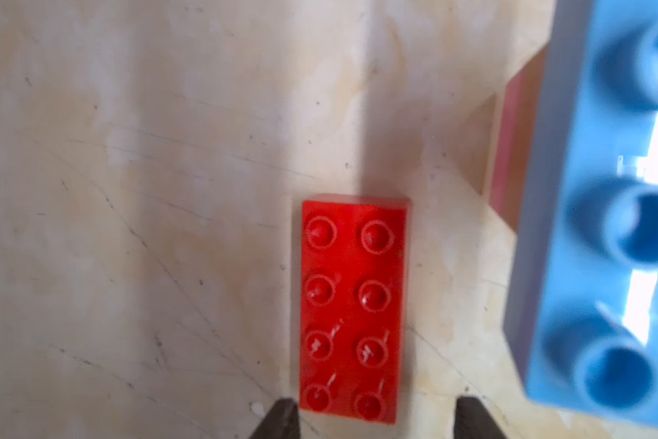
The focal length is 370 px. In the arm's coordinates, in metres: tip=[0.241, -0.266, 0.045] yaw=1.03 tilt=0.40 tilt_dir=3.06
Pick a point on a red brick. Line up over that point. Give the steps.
Red brick: pixel (348, 310)
Where the gripper would land: (385, 377)
Gap right in the image ≈ -0.012 m
Gap up in the image ≈ 0.020 m
Image right, in the arm's axes = (cos(yaw), sin(yaw)) = (cos(1.03), sin(1.03)) = (0.515, 0.857)
Image up, in the arm's axes = (-sin(yaw), cos(yaw)) = (-0.857, 0.515)
Move = gap right · image right + gap up · image up = -0.012 · (0.515, 0.857) + 0.020 · (-0.857, 0.515) = (-0.023, 0.000) m
Goal = tip + move = (0.241, -0.266) + (-0.023, 0.000) = (0.218, -0.266) m
Distance to move = √((-0.023)² + 0.000²) = 0.023 m
Already lined up (within 0.02 m)? 0.023 ≥ 0.02, so no
